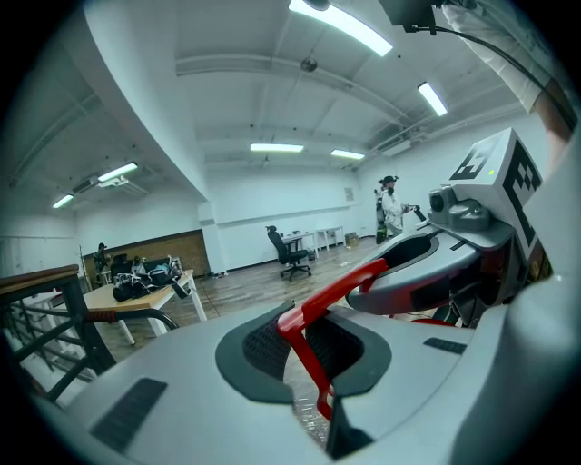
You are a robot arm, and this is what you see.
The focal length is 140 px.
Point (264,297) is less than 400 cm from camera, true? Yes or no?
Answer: Yes.
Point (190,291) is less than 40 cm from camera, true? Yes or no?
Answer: No.
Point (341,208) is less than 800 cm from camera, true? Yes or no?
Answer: Yes.
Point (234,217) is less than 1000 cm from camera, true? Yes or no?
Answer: Yes.
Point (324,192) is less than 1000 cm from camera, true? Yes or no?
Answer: Yes.
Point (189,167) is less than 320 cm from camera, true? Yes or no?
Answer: Yes.
